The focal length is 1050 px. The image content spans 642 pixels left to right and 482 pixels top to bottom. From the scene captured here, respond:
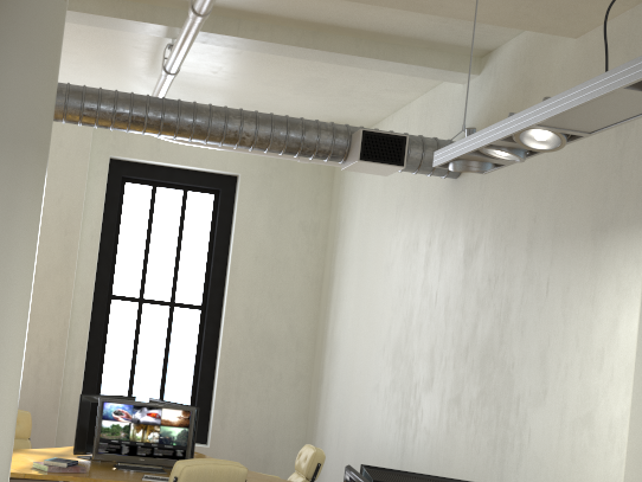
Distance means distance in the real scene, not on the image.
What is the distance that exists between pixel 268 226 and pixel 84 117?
475 centimetres

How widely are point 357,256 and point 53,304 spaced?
3500 mm

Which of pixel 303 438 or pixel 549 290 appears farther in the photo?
pixel 303 438

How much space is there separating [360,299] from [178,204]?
9.93 metres

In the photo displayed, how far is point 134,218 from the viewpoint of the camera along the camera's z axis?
20.1 meters

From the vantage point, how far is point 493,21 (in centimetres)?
727

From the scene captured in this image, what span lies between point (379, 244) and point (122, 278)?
10007mm

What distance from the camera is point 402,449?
374 inches

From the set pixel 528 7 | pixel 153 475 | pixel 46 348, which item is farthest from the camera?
pixel 46 348

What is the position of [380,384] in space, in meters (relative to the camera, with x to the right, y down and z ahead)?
(0.57, 1.40, 10.32)

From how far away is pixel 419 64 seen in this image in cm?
891

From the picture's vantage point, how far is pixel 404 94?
1039cm

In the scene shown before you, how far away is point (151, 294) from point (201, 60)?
10976mm

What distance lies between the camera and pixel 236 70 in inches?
396

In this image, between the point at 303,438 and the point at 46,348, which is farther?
the point at 303,438

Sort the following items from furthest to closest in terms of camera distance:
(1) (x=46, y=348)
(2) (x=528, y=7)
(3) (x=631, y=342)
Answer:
(1) (x=46, y=348), (2) (x=528, y=7), (3) (x=631, y=342)

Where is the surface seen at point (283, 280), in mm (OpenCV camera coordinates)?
(-467, 478, 12811)

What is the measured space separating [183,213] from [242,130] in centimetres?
444

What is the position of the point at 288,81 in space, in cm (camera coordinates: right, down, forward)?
(-33, -153, 1027)

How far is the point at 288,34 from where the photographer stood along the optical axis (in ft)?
28.4

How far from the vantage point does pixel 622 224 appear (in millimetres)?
6550

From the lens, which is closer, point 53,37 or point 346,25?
point 53,37

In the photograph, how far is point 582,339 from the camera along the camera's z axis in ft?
22.3
